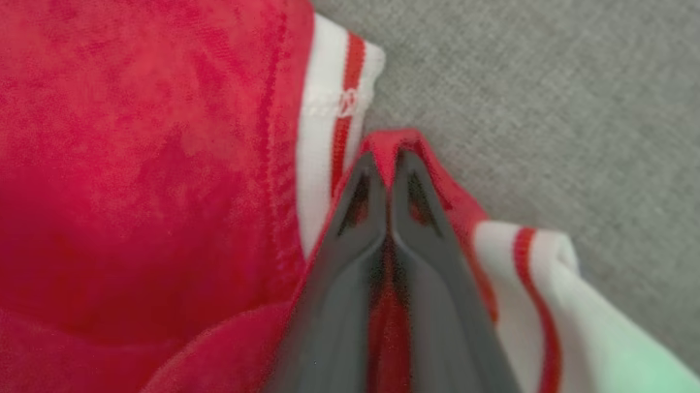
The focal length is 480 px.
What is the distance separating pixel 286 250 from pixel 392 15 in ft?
0.167

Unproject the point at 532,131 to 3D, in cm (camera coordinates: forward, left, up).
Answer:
(9.4, -3.7, 1.3)

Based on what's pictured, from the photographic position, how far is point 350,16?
8.7 cm

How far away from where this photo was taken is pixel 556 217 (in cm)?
9.6

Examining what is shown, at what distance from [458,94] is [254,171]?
1.69 inches

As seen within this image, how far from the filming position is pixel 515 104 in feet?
0.303

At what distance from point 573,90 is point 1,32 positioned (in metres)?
0.112

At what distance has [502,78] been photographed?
92 millimetres

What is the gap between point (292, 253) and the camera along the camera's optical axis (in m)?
0.097

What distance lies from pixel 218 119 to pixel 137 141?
15 mm

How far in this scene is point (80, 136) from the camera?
3.52 inches

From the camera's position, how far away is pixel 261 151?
9.2 cm

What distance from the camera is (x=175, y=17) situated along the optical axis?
8.8cm

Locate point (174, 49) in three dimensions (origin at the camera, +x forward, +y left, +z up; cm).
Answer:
(8.9, 3.4, 2.8)

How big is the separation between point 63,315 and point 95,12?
2.29 inches

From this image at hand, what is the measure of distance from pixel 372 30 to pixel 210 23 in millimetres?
31

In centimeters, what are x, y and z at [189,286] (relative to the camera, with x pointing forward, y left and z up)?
(9.5, 3.1, -1.7)

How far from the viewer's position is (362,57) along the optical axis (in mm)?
87
